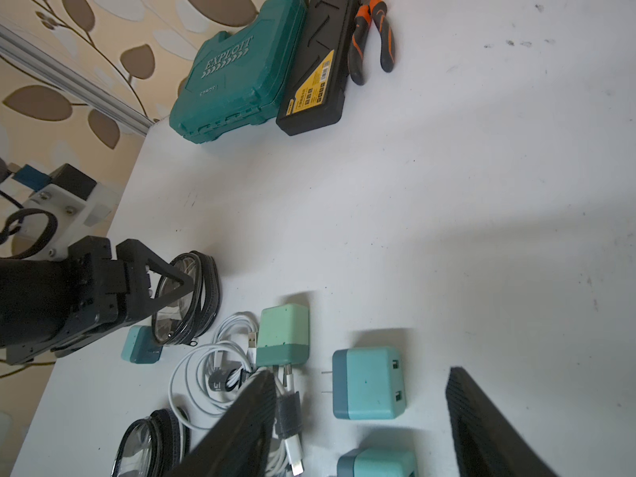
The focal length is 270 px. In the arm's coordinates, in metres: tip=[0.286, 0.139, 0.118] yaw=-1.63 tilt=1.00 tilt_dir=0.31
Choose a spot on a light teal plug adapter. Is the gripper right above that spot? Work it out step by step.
Light teal plug adapter: pixel (368, 383)
Going straight down, the gripper lands at: (436, 378)
Error right in the image ≈ -0.038 m
Error up in the image ≈ -0.002 m
Image right, in the arm's axes = (cos(yaw), sin(yaw)) = (cos(-1.63), sin(-1.63)) = (-0.059, -0.998)
Image up, in the arm's axes = (-sin(yaw), cos(yaw)) = (0.998, -0.059)
Move = error right × image right + error up × image up = -0.038 × (-0.059, -0.998) + (-0.002) × (0.998, -0.059) = (0.000, 0.038) m
Target = tip + move = (0.286, 0.139) + (0.000, 0.038) = (0.286, 0.177) m
Distance to move = √(0.000² + 0.038²) = 0.038 m
Lined up (within 0.02 m)? 0.038 ≥ 0.02, so no
